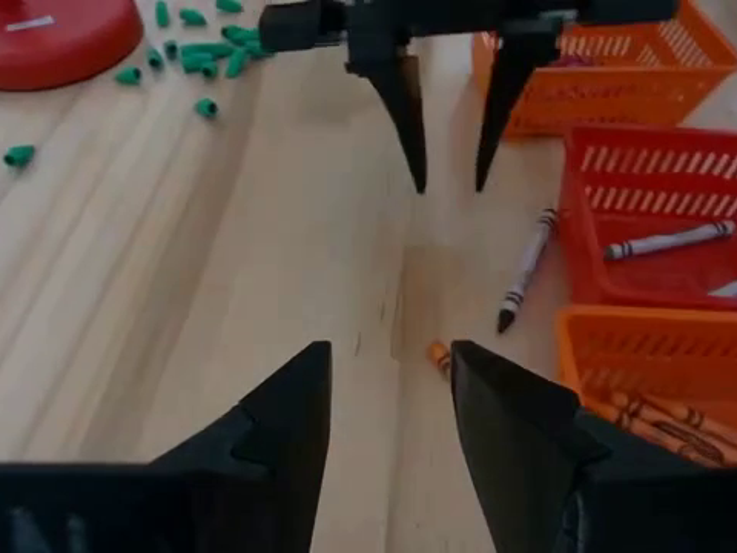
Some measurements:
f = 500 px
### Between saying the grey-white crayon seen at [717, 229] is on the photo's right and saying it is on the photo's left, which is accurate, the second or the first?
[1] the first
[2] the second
1

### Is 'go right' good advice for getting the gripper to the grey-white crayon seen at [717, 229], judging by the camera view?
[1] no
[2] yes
2

